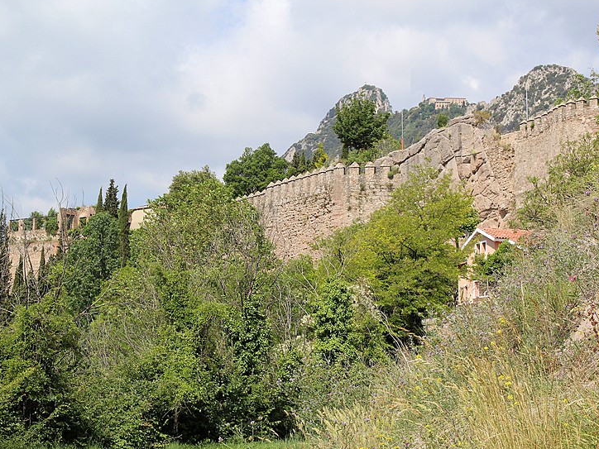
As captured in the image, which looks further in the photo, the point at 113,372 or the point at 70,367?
the point at 113,372

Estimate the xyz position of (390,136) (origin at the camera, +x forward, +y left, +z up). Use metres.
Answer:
(49.17, -6.22, 6.02)

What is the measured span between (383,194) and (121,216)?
20.4 m

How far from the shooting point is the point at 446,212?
89.2ft

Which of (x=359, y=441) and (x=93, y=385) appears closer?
(x=359, y=441)

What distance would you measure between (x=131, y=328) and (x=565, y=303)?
14850 millimetres

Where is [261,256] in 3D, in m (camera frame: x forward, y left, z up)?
(24.52, 1.32, -1.11)

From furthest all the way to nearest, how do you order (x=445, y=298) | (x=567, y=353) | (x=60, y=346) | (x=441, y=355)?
(x=445, y=298)
(x=60, y=346)
(x=441, y=355)
(x=567, y=353)

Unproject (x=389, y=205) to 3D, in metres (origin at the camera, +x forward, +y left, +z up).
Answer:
(30.59, -3.84, 0.81)

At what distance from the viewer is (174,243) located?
29270 millimetres

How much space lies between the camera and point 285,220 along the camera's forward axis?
38.1 m

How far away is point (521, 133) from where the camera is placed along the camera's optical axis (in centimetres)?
3246

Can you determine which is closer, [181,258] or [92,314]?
[181,258]

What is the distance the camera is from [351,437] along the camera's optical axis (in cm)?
603

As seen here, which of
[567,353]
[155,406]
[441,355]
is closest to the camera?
[567,353]

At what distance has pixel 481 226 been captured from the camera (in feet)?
105

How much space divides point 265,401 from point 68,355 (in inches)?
189

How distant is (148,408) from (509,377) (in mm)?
10772

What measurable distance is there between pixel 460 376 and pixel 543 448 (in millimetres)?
2239

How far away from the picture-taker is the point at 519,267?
10636 millimetres

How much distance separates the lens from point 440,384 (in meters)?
6.21

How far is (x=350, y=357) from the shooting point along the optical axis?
17401mm

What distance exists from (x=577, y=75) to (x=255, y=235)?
23.6 m
